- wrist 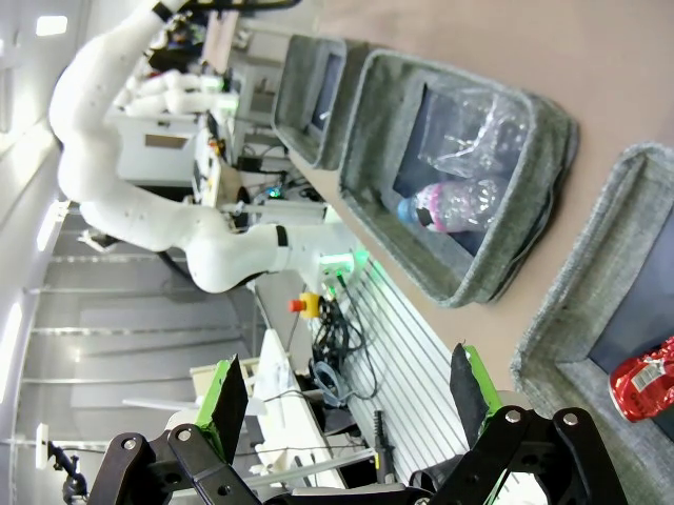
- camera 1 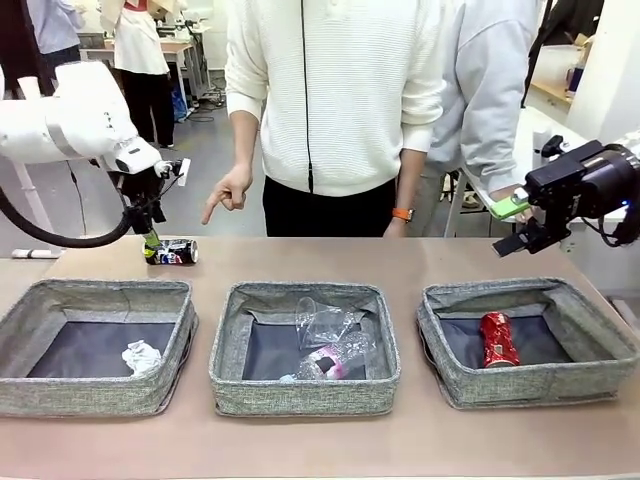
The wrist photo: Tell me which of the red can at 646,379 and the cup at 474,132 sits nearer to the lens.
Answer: The red can.
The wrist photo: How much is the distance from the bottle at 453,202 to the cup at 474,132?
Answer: 3.4 inches.
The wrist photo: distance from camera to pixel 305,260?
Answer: 35.7 inches.
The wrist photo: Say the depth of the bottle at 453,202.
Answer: 15.5 inches.
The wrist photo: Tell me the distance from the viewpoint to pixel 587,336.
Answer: 11.4 inches.
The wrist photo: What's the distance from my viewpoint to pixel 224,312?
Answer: 161.1 inches.
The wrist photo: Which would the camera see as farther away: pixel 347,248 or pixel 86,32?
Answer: Pixel 86,32.
